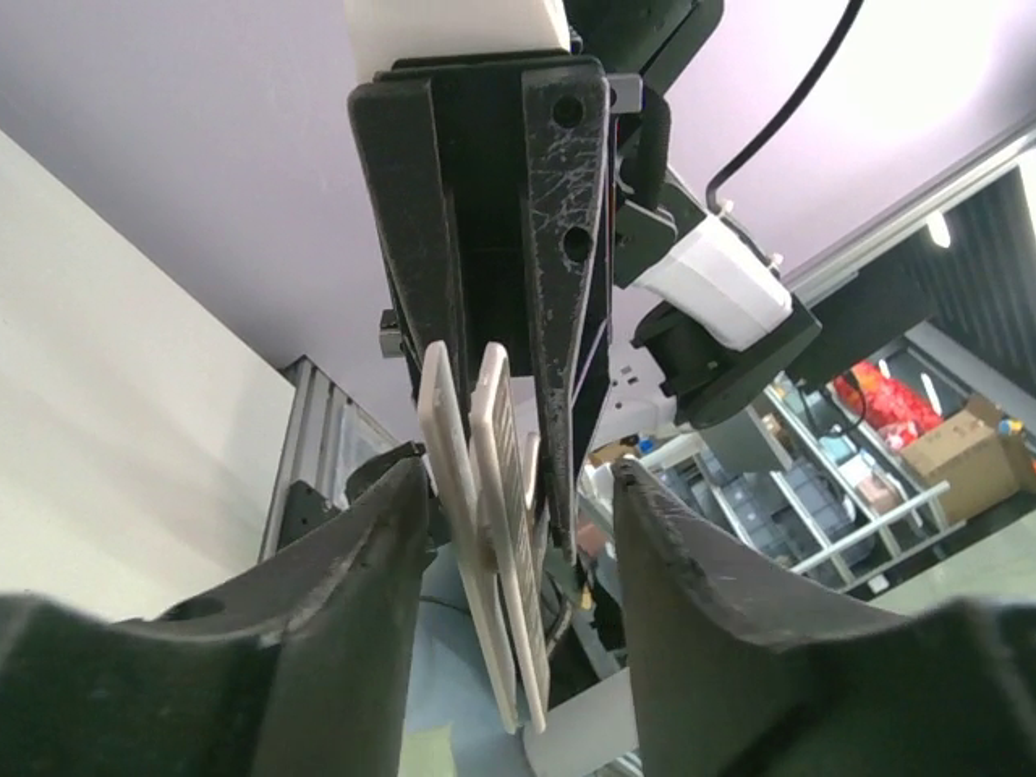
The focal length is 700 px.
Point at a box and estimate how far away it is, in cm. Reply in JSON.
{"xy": [973, 457], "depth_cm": 381.2}
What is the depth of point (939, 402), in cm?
420.1
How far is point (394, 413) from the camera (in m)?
0.883
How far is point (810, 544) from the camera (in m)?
4.069
